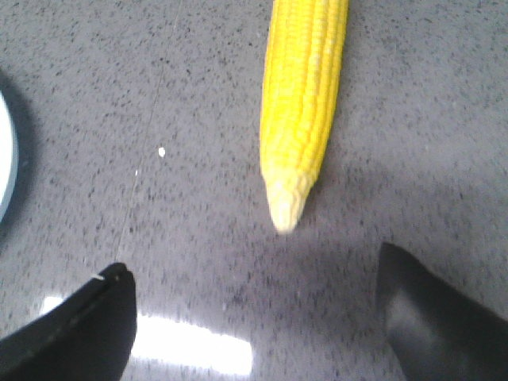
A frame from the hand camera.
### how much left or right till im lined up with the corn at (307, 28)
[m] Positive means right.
0.030

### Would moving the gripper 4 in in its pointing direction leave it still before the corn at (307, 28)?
Yes

